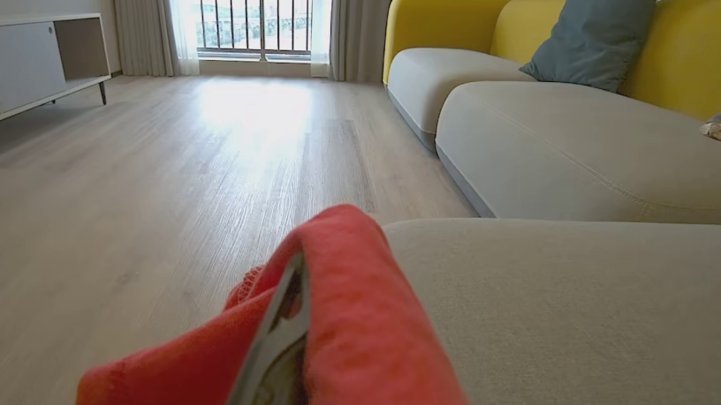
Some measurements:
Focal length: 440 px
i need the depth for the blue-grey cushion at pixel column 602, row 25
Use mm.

1453 millimetres.

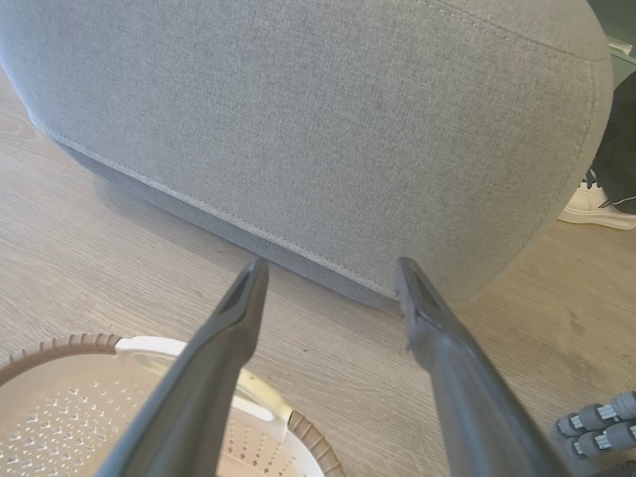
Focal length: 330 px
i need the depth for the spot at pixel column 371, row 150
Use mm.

209 millimetres.

